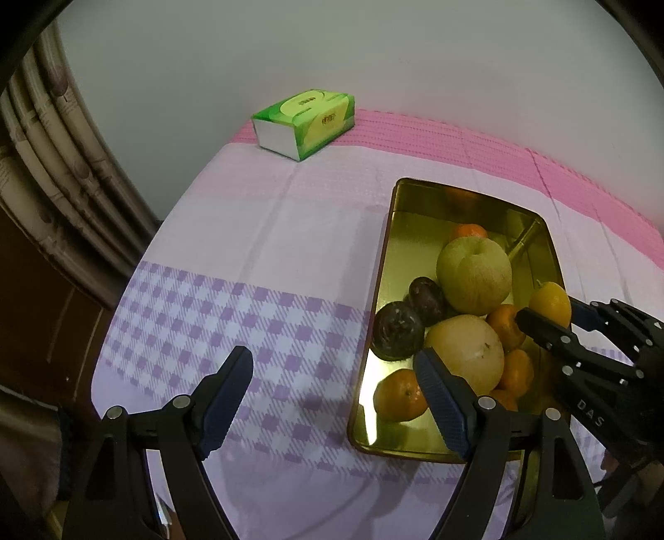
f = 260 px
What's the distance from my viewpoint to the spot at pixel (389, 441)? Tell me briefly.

The camera is separated from the spot at pixel (389, 441) by 16.3 centimeters.

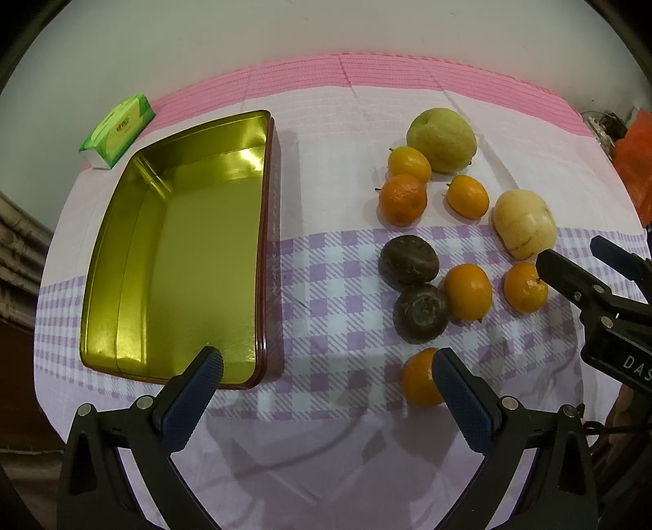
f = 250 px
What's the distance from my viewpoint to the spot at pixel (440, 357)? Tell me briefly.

The camera is separated from the spot at pixel (440, 357) by 9.1 centimeters.

